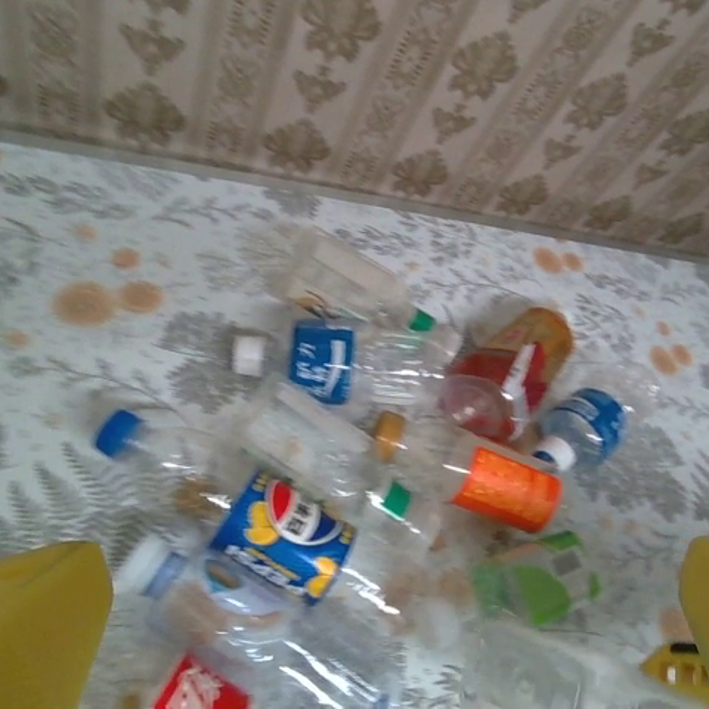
1. Which way, right or left in the image, would the Pepsi-label bottle seen at (281, 532) be shoved if the orange-label bottle seen at (505, 489) were pushed straight into it?
Left
2. Someone sees this photo reflected in a mirror. Which half, left or right, should they look at to find the orange-label bottle seen at (505, 489)?
Left
3. If the arm on the image's left takes whichever of the two is further left, which does it take, the Pepsi-label bottle seen at (281, 532) or the green-label bottle seen at (533, 582)?
The Pepsi-label bottle
4. Would turning the camera right swing it away from or toward the green-label bottle seen at (533, 582)?
Toward
